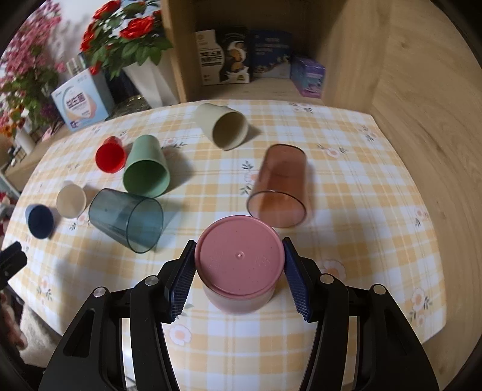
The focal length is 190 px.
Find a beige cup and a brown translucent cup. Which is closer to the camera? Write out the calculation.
Beige cup: at (223, 125), depth ≈ 32.0 cm
Brown translucent cup: at (276, 201), depth ≈ 21.1 cm
Compare the depths: 21.1 < 32.0
Closer: brown translucent cup
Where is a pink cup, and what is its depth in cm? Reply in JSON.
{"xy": [240, 253], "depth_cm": 10.2}
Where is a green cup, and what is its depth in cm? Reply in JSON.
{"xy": [146, 177], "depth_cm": 27.4}
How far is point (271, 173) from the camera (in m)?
0.200
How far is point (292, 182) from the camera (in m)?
0.185
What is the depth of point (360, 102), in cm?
38.7
